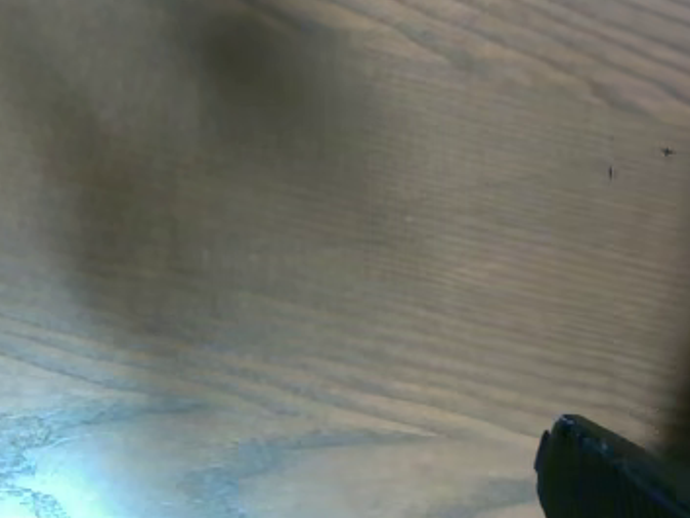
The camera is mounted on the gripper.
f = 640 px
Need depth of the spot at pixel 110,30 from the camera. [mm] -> 275
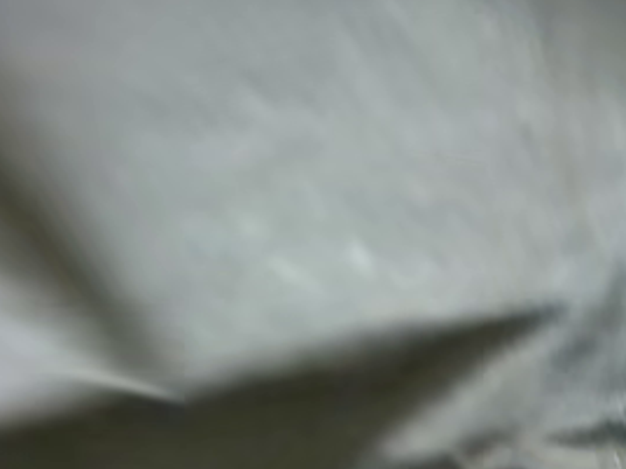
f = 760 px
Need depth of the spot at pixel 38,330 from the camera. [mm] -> 109
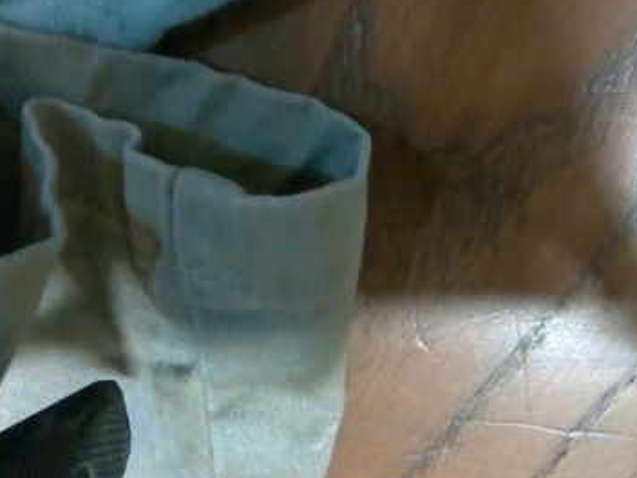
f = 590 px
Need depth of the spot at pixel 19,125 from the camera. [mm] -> 96
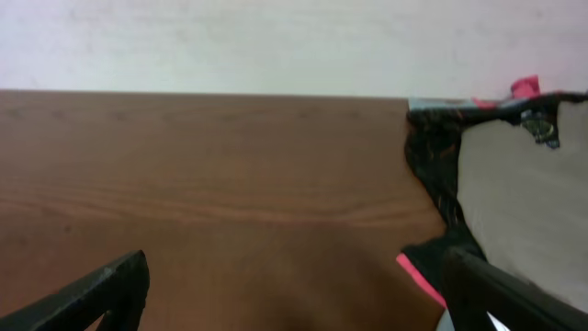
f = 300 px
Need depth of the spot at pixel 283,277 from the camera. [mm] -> 266
